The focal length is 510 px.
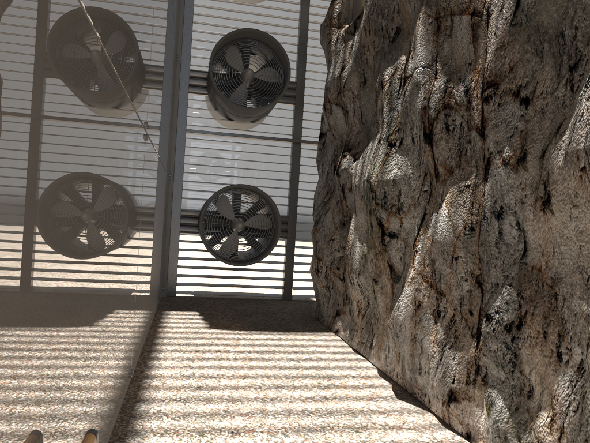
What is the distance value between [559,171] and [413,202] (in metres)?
2.36

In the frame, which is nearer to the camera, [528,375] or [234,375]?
[528,375]

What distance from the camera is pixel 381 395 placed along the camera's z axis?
530 cm

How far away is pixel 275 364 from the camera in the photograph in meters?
6.22

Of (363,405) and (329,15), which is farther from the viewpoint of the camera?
(329,15)

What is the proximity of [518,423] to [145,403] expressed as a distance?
3.16 meters

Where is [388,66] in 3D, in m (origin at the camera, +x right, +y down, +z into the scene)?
(1.21, -2.02, 6.65)

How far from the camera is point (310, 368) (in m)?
6.13

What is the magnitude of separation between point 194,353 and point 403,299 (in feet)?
9.24

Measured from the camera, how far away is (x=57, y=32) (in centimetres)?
169

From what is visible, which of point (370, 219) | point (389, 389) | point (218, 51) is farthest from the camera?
point (218, 51)

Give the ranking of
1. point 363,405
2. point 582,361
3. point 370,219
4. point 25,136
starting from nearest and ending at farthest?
1. point 25,136
2. point 582,361
3. point 363,405
4. point 370,219

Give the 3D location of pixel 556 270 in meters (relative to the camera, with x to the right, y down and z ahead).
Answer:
(1.79, 0.33, 3.49)

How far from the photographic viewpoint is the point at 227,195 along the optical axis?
10258 millimetres

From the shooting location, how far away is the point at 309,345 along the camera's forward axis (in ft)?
24.1

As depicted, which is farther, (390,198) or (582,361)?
(390,198)

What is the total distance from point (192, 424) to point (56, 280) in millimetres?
2811

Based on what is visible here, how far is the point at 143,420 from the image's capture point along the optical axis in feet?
14.1

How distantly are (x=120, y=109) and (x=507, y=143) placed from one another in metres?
2.82

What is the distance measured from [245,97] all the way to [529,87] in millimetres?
7426

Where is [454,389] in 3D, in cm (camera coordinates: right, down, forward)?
(139, 147, 447)

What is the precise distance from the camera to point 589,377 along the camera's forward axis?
3083 mm

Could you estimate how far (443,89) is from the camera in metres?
5.08
